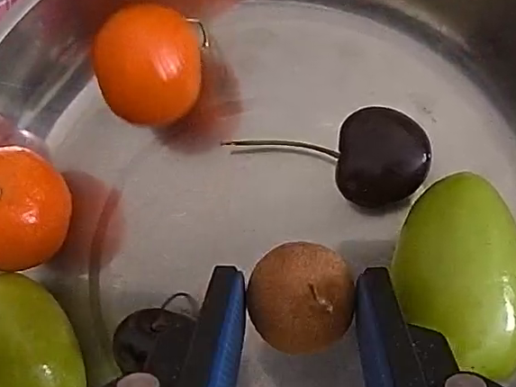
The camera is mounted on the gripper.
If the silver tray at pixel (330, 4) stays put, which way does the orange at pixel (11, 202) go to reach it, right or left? right
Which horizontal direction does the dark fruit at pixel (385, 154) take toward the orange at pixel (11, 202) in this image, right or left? left
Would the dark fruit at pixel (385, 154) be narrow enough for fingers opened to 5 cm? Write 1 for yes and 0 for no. 1
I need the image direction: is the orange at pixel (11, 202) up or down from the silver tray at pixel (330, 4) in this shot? down
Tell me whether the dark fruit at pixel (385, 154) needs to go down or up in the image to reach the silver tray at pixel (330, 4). up
